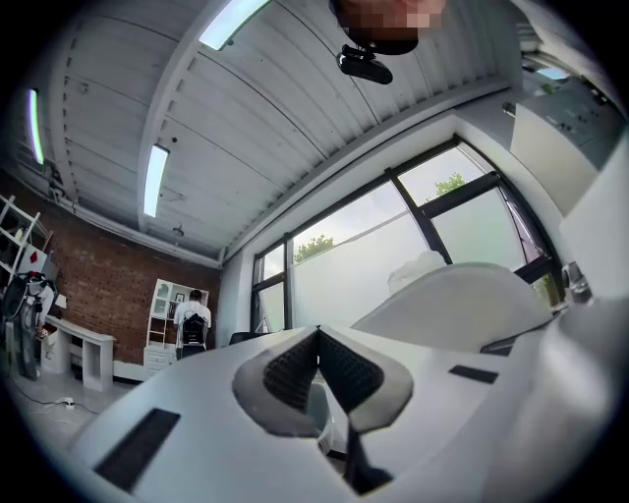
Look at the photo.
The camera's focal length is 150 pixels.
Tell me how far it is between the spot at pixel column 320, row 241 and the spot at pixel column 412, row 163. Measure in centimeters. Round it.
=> 143
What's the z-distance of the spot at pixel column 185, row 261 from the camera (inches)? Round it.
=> 96
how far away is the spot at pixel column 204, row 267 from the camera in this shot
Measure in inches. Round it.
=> 108
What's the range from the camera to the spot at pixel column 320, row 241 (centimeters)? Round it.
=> 191
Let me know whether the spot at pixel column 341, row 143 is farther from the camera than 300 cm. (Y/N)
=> N
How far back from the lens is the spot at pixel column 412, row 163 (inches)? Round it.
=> 51
